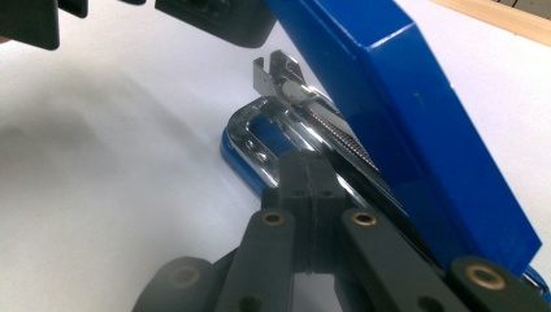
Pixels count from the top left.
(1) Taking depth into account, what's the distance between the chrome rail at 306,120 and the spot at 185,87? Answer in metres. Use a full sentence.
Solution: The distance of the chrome rail at 306,120 from the spot at 185,87 is about 0.092 metres.
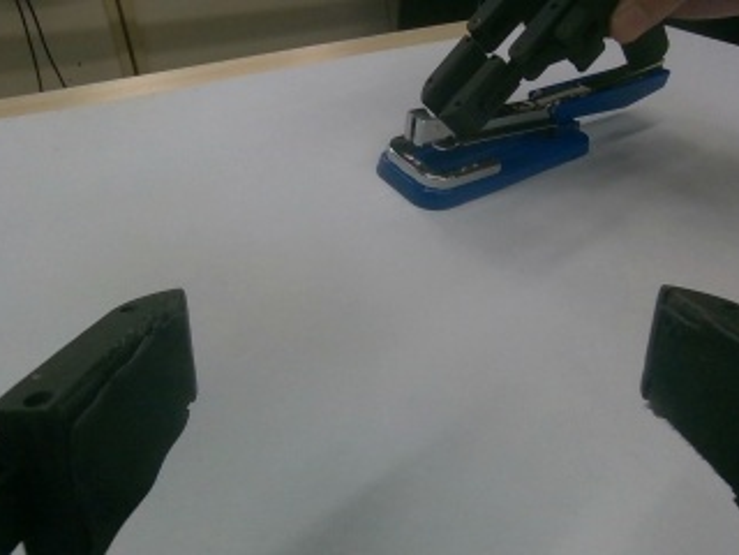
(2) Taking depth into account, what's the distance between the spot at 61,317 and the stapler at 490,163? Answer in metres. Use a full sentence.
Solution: The distance of the spot at 61,317 from the stapler at 490,163 is about 0.216 metres.
